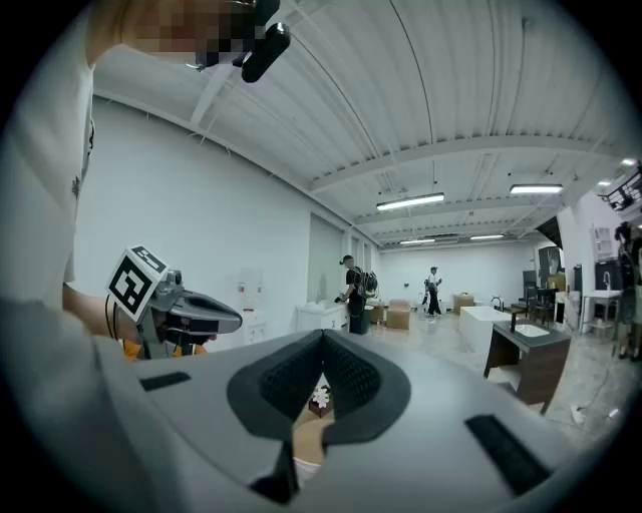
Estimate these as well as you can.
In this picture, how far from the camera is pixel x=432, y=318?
Looking through the camera, pixel x=432, y=318 is about 435.3 centimeters away.

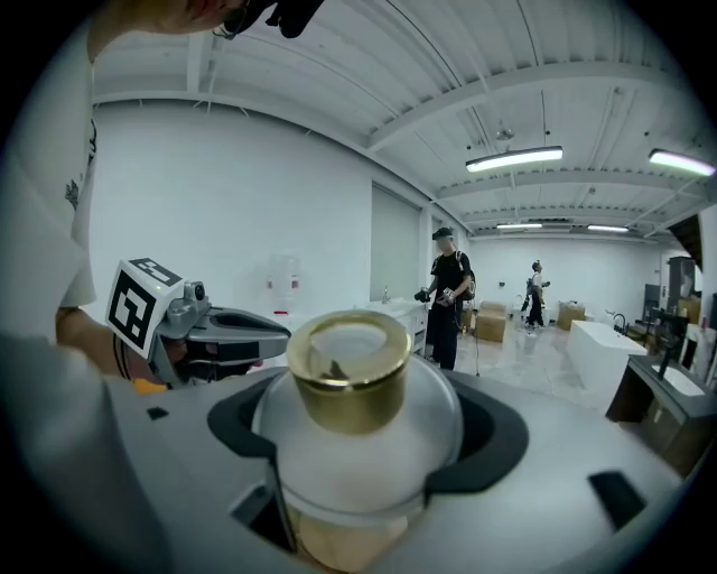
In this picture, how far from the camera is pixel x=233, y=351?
Looking through the camera, pixel x=233, y=351 is about 13.4 centimeters away.

